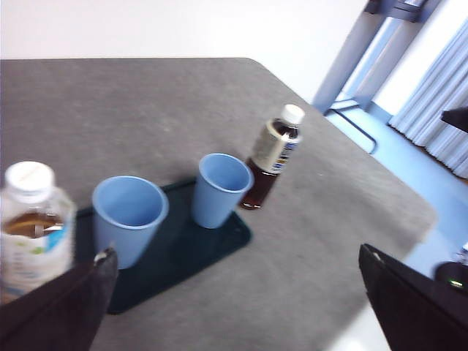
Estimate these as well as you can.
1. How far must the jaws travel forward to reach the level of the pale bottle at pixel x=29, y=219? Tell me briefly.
135 millimetres ahead.
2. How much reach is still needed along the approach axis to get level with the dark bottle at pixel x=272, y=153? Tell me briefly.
The dark bottle at pixel x=272, y=153: 413 millimetres.
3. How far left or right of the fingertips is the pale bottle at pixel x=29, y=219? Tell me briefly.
Close to 170 millimetres left.
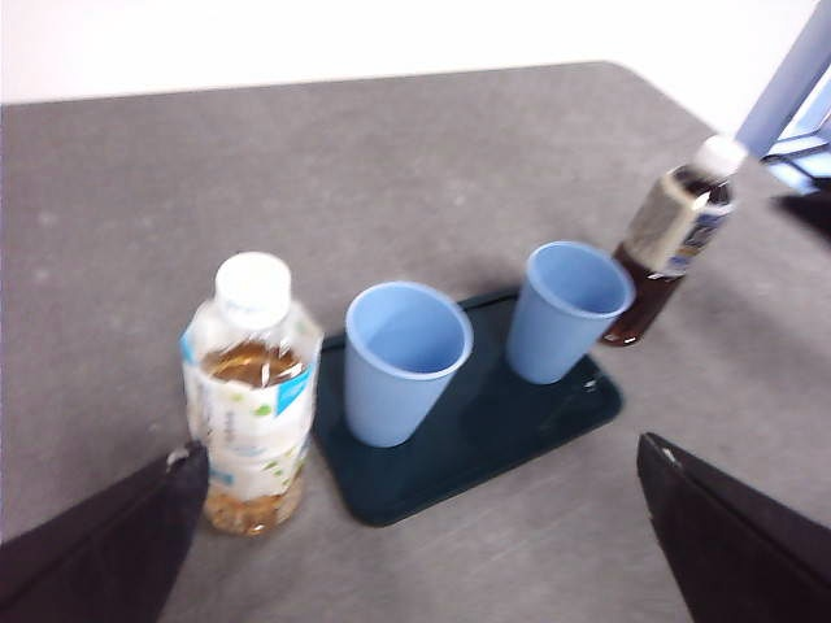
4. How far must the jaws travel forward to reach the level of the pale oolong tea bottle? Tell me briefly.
133 millimetres ahead.
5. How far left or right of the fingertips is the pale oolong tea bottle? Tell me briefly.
Close to 79 millimetres left.
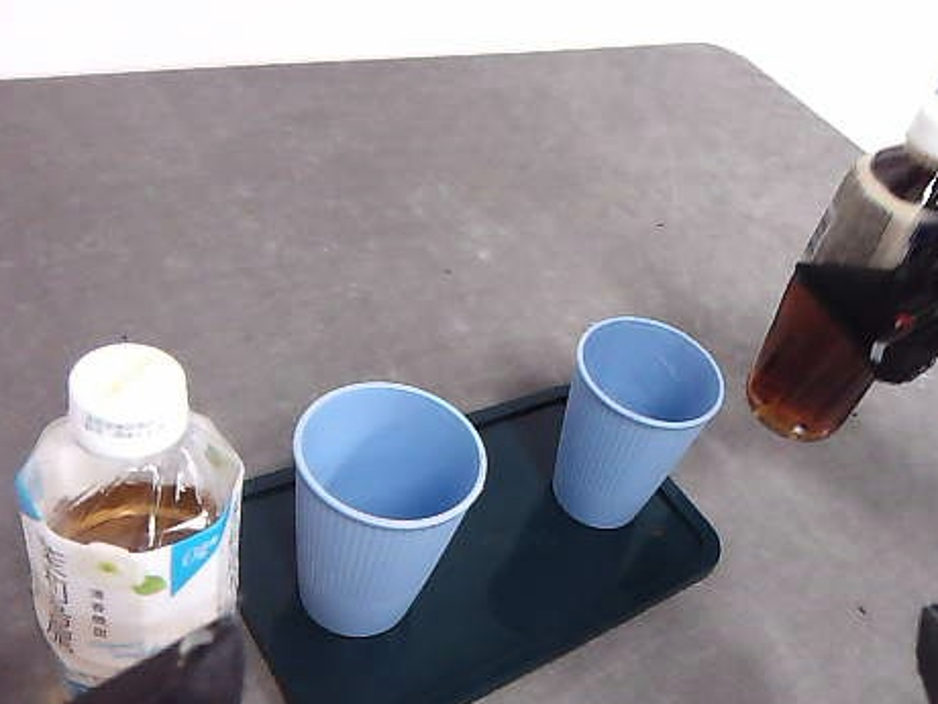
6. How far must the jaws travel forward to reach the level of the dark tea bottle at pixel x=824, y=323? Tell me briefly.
393 millimetres ahead.
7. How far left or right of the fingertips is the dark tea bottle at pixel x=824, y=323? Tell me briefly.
Close to 132 millimetres right.
